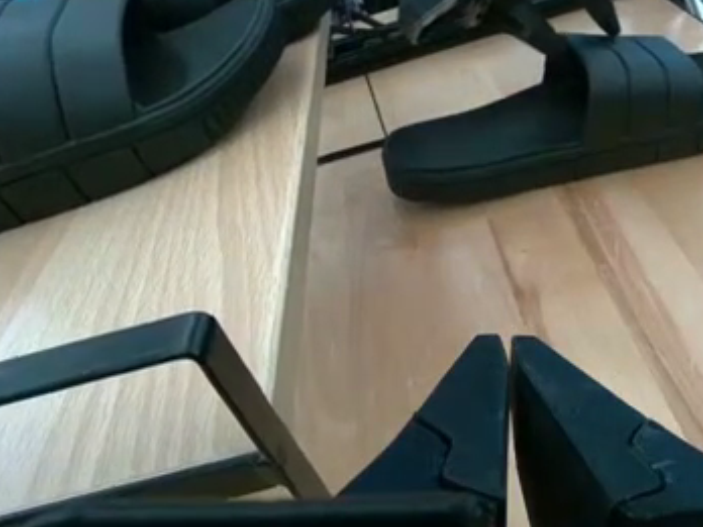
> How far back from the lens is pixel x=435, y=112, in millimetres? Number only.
547
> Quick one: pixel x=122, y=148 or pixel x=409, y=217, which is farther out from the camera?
pixel x=409, y=217
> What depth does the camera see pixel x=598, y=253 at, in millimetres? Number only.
351
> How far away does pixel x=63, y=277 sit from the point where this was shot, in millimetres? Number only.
214
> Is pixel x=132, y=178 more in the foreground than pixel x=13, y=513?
no
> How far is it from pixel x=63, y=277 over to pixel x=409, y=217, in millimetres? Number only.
263
